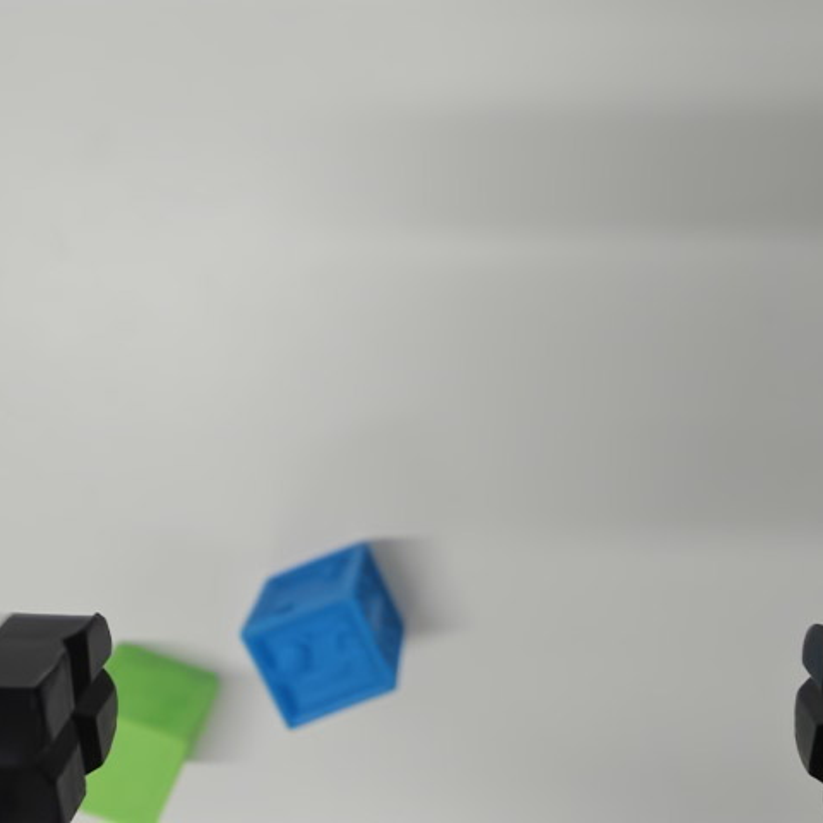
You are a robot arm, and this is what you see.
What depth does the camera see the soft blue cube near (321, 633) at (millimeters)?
385 millimeters, roughly.
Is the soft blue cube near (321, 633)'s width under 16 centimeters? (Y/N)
Y.
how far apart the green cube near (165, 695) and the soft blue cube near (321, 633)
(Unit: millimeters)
About 96 millimeters, straight-line.
